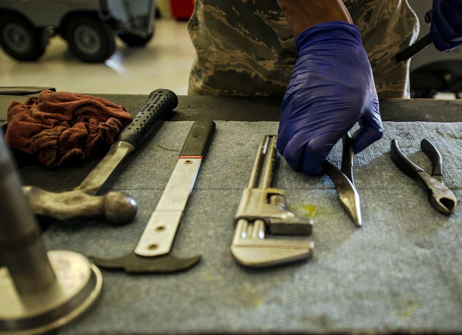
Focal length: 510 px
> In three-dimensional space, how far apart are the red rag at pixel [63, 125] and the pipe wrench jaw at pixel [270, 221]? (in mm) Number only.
314
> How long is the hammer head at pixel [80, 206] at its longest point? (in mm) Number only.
110
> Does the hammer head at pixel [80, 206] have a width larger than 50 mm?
No
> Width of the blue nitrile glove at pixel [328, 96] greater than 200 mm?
No
